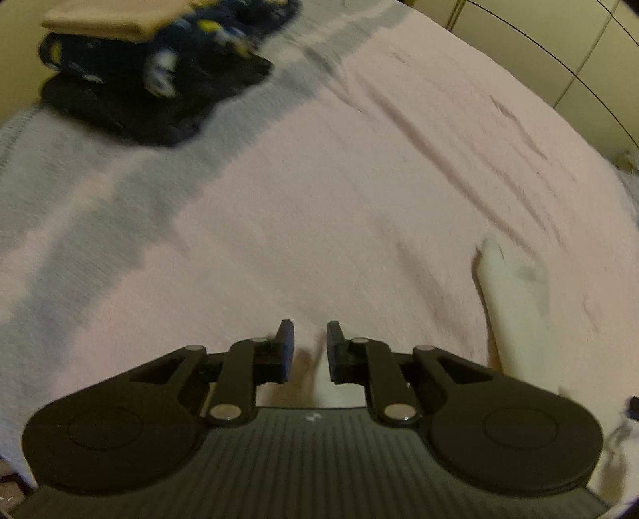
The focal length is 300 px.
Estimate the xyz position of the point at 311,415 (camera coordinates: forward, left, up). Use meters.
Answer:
(0.063, 0.001, -0.034)

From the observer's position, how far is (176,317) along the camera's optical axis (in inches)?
6.38

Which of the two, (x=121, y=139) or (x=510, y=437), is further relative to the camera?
(x=121, y=139)

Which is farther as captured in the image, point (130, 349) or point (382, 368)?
point (130, 349)

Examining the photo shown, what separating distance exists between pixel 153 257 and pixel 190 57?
174 mm

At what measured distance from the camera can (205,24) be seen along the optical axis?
0.586 ft

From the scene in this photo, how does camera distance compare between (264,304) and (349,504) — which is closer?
(349,504)

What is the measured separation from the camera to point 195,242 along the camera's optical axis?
0.184 meters

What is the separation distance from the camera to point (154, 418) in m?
0.054

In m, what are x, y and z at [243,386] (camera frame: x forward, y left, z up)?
(0.073, 0.020, -0.032)

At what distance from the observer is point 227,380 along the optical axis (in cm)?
7.6

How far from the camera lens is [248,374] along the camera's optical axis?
3.18 inches

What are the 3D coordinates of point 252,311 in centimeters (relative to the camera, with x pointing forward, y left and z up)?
(17.7, 4.0, -2.7)

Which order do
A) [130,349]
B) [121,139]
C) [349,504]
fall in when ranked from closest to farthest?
[349,504] → [130,349] → [121,139]

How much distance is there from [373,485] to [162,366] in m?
0.072

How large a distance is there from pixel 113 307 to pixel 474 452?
0.191 meters

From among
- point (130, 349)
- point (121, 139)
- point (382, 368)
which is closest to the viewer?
point (382, 368)

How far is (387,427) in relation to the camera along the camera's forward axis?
2.29 inches

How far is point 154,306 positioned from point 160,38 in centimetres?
20.9

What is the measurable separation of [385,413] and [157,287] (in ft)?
0.516

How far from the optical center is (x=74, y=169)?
179 millimetres

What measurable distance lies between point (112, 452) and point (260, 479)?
32mm

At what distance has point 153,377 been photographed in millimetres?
77
